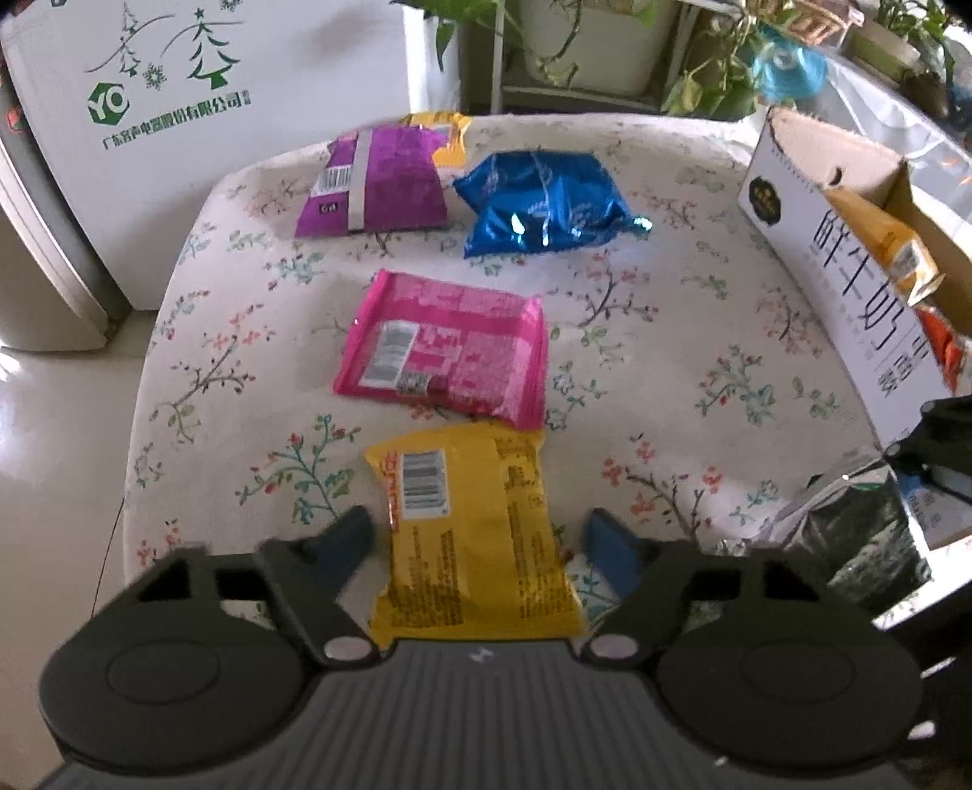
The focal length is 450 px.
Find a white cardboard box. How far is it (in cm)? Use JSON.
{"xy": [851, 274], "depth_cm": 18.2}
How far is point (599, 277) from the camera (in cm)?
22.8
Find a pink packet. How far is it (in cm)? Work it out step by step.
Position in the image: (447, 350)
Edge pixels: (349, 329), (546, 367)
Size in the image = √((546 − 349)² + (367 − 329)²) = 201 px
Actual size ≈ 8.8 cm
Distance from the camera = focal length × actual size / size in the image = 450 × 8.8 / 201 = 19.7 cm
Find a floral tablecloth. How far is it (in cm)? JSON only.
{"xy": [669, 341], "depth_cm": 20.6}
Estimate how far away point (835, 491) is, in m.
0.113
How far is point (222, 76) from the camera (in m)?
0.275
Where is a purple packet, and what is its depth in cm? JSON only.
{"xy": [377, 183], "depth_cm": 24.5}
